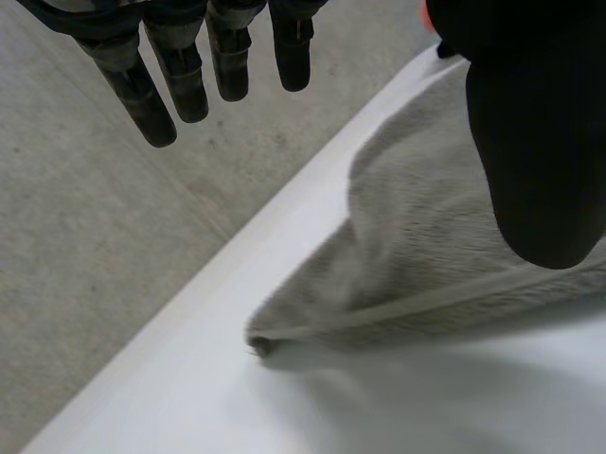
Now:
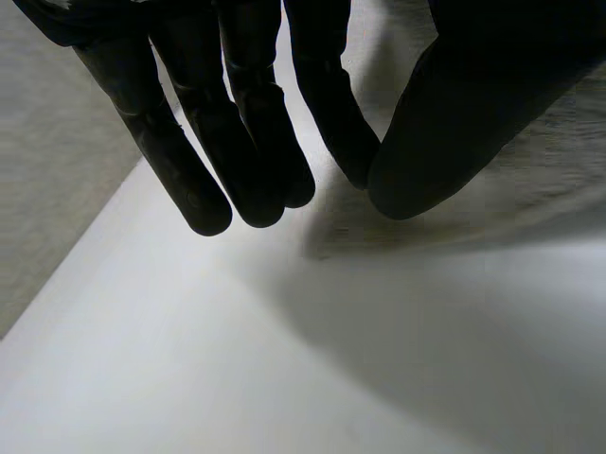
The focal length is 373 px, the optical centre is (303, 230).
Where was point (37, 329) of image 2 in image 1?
[105, 390]
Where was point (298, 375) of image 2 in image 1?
[308, 426]
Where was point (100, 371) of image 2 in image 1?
[153, 423]
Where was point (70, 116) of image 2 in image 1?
[169, 217]
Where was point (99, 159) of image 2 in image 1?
[184, 252]
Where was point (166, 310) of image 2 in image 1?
[215, 374]
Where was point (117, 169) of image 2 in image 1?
[196, 262]
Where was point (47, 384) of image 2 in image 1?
[106, 435]
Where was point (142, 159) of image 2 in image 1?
[217, 255]
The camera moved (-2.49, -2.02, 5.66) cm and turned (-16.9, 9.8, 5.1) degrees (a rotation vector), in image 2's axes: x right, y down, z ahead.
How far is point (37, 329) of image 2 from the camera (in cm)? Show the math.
In image 1: (105, 390)
Lens distortion: small
With the camera's turn undone = (105, 390) rotated by (16.9, -9.8, -5.1) degrees = (48, 301)
Disparity in y = 301 − 329 = -28 px
Pixels from centre = 301 − 230 = 71 px
Depth = (focal length × move down − pixels from centre × move ahead) ÷ disparity = (373 × (-2.02) − 71 × 5.66) ÷ (-28) = (-753.46 − 401.86) ÷ (-28) = -1155.32 ÷ (-28) = 41.3 cm
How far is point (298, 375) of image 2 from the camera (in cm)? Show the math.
In image 1: (308, 426)
Lens distortion: small
With the camera's turn undone = (308, 426) rotated by (16.9, -9.8, -5.1) degrees = (257, 304)
Disparity in y = 304 − 375 = -71 px
Pixels from centre = 304 − 230 = 74 px
Depth = (focal length × move down − pixels from centre × move ahead) ÷ disparity = (373 × (-2.02) − 74 × 5.66) ÷ (-71) = (-753.46 − 418.84) ÷ (-71) = -1172.3 ÷ (-71) = 16.5 cm
